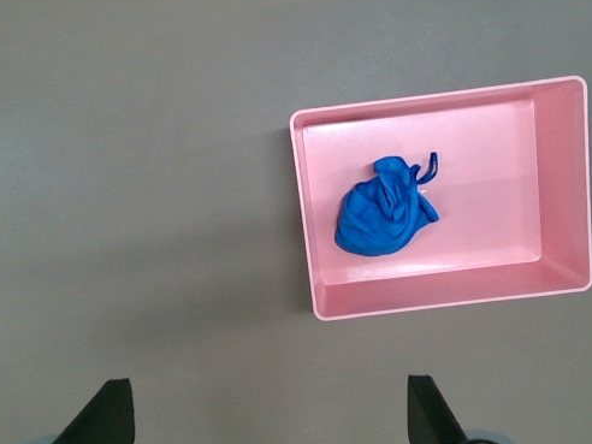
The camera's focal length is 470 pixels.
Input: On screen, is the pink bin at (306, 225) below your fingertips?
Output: no
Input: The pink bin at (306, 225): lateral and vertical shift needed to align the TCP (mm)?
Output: right 20 / up 5
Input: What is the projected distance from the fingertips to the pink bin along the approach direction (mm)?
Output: 382
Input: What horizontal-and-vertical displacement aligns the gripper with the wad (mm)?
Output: right 116 / up 19
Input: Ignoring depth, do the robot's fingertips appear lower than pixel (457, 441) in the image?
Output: no
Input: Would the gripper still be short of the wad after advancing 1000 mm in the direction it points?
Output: no
